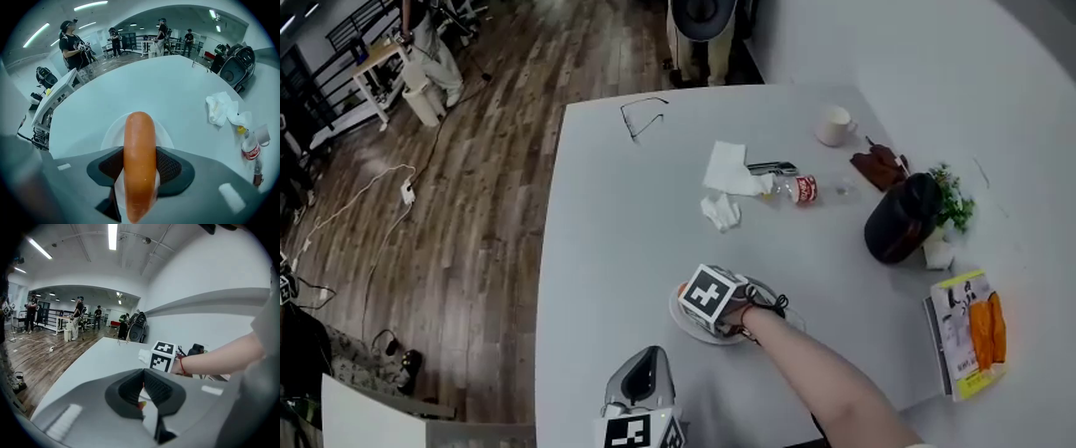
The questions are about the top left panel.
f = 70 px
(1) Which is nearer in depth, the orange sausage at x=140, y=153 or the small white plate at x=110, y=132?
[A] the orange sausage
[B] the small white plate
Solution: A
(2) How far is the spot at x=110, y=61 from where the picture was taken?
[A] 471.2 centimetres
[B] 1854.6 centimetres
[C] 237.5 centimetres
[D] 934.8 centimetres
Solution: C
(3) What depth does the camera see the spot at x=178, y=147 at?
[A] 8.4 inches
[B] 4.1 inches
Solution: B
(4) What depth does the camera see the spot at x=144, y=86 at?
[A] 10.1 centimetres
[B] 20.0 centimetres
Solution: B
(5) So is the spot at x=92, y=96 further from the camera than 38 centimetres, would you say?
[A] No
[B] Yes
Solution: A
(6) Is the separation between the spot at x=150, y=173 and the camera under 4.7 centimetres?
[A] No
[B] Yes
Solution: A
